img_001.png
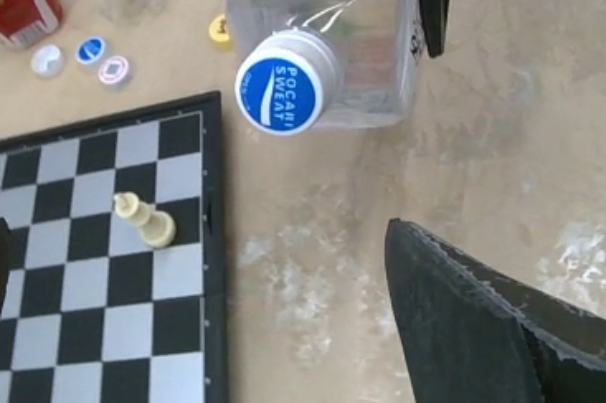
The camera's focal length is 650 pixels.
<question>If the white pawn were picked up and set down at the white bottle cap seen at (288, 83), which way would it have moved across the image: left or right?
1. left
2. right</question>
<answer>2.</answer>
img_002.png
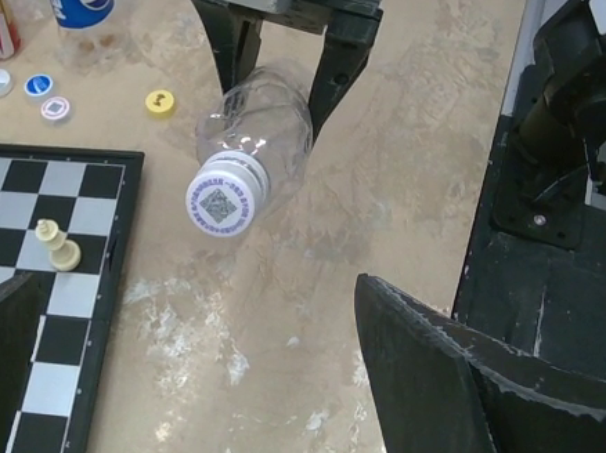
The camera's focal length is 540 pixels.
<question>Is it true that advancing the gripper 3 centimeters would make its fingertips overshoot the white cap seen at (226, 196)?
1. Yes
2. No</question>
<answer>2.</answer>
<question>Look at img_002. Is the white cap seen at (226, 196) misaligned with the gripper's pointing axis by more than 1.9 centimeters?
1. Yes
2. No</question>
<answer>1.</answer>
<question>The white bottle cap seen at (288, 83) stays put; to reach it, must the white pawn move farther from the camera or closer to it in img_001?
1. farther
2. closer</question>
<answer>2.</answer>
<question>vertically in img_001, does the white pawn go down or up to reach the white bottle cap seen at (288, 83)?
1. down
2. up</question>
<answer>2.</answer>
